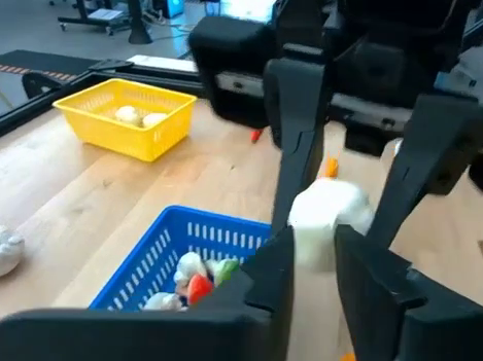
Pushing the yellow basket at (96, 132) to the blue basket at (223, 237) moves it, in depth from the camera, closer
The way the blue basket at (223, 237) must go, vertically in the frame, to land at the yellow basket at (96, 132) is up.
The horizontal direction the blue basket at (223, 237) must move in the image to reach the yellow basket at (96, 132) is left.
